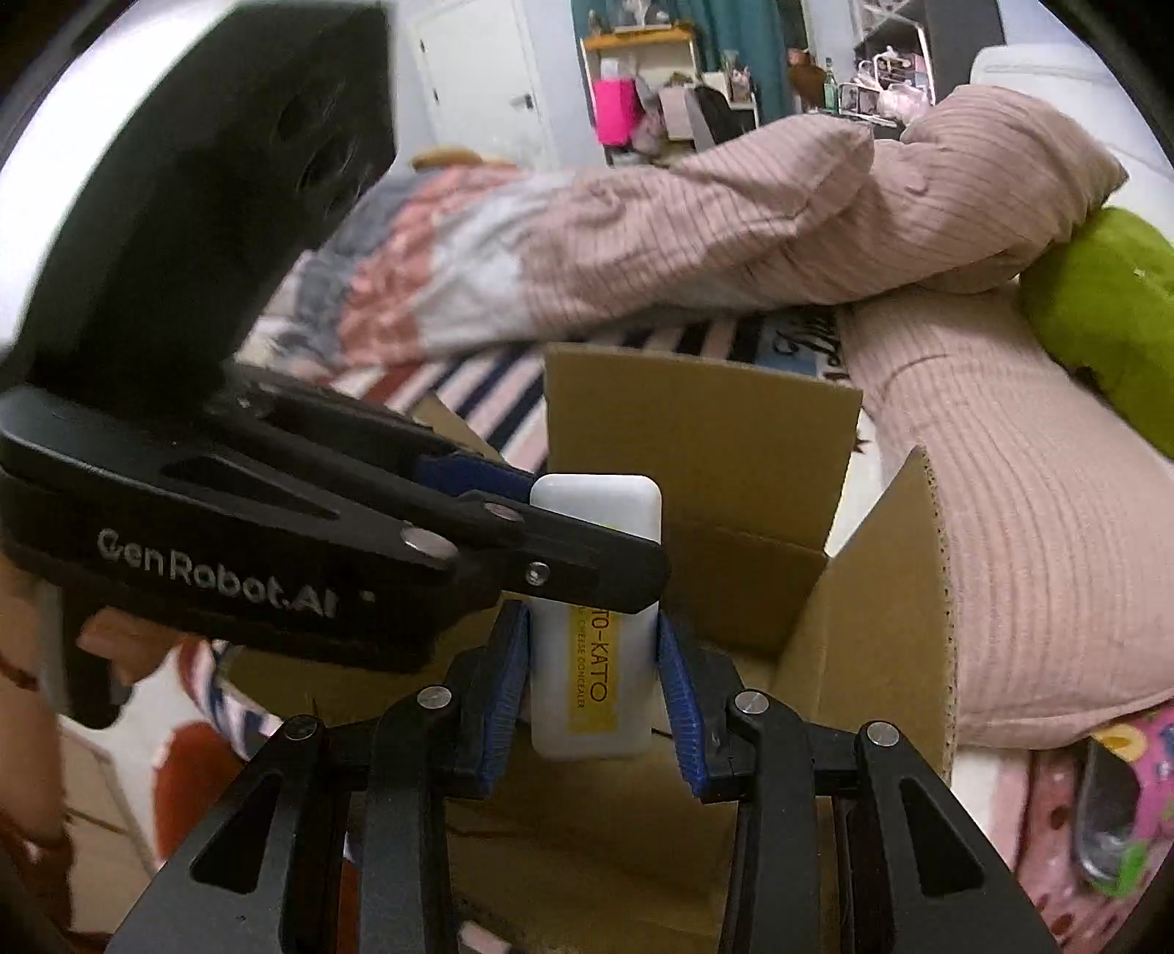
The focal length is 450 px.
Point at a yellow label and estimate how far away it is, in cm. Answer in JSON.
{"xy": [593, 634], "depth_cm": 11.1}
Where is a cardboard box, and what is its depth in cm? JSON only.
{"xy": [588, 856], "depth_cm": 18.4}
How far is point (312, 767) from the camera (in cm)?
5.7
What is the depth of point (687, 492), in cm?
18.7
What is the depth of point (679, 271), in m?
0.40
